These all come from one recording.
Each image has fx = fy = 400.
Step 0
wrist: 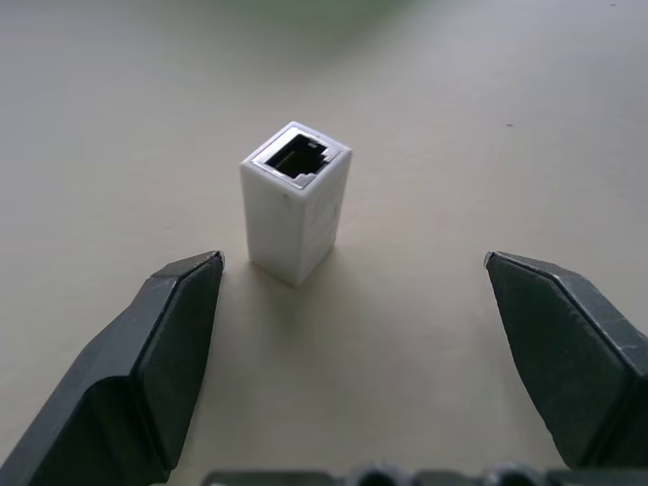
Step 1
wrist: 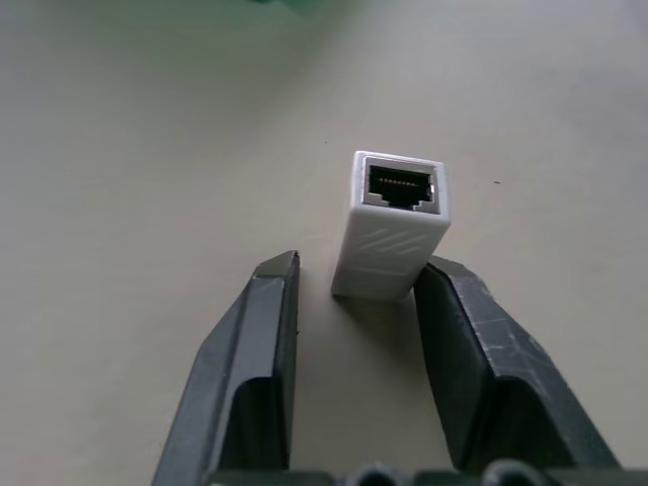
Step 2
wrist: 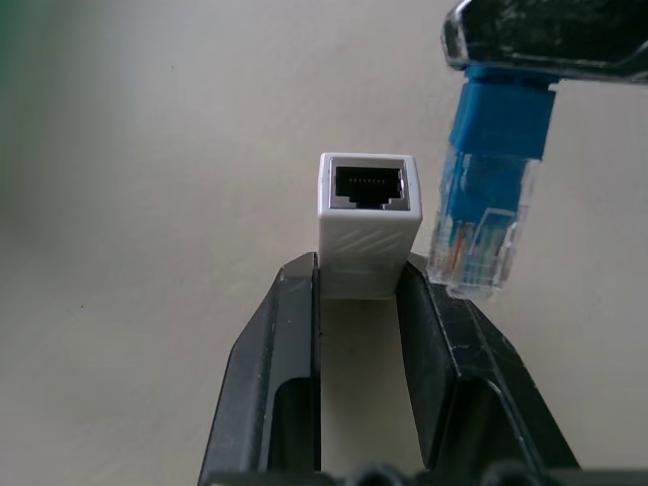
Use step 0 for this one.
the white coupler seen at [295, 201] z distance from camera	9 centimetres
